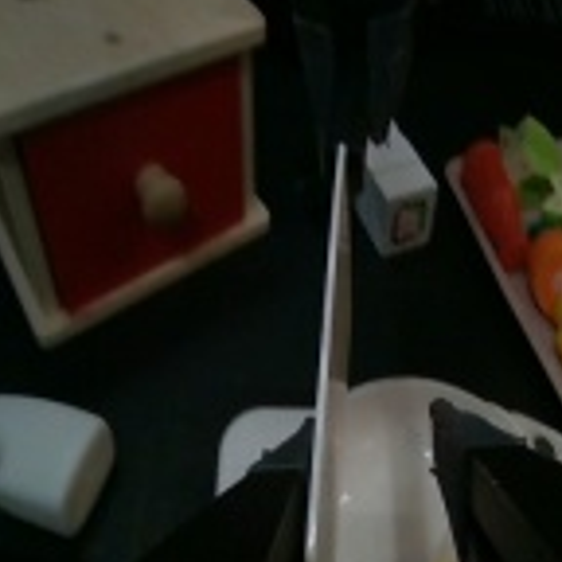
Operator: The spot at pixel (x=474, y=298) or the small white bottle at (x=25, y=462): which one is nearer the camera?
Robot: small white bottle at (x=25, y=462)
Operator: How far back from the lens is the spot at pixel (x=130, y=411), in centimeters? Digits only.
Robot: 36.4
Operator: How much more distant than the spot at pixel (x=103, y=556) is the spot at pixel (x=216, y=368), in centimeters? Digits only.
Robot: 6.7
Operator: quick q: the spot at pixel (x=521, y=255) under 70 cm from the cam? (Y/N)
Robot: Y
